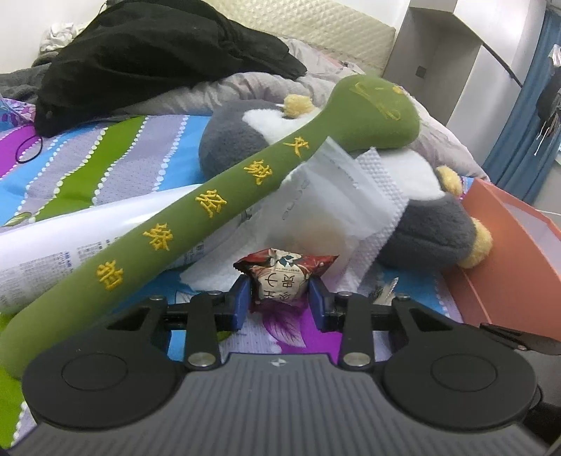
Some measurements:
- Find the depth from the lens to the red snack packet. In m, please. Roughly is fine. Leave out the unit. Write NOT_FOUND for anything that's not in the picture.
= 0.15
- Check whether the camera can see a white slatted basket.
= no
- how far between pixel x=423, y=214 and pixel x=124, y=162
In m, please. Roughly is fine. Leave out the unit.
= 0.31
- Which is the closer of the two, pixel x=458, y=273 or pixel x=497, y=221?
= pixel x=497, y=221
